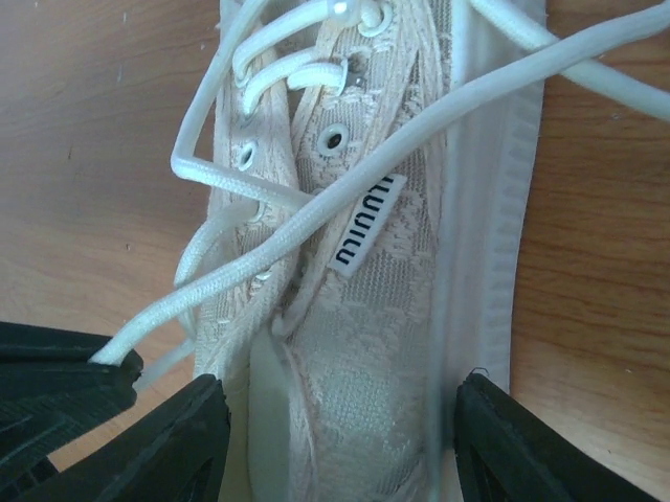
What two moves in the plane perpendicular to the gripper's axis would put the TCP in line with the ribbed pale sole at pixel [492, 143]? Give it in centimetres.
To center the ribbed pale sole at pixel [492, 143] on the tool axis, the gripper moves 3.7 centimetres to the right and 5.2 centimetres up.
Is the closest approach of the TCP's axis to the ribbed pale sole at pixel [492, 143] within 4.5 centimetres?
Nope.
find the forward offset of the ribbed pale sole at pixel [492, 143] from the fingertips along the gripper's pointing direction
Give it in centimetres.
The ribbed pale sole at pixel [492, 143] is 3.0 centimetres ahead.
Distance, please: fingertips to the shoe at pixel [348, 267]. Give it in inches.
My estimate: 1.2 inches.
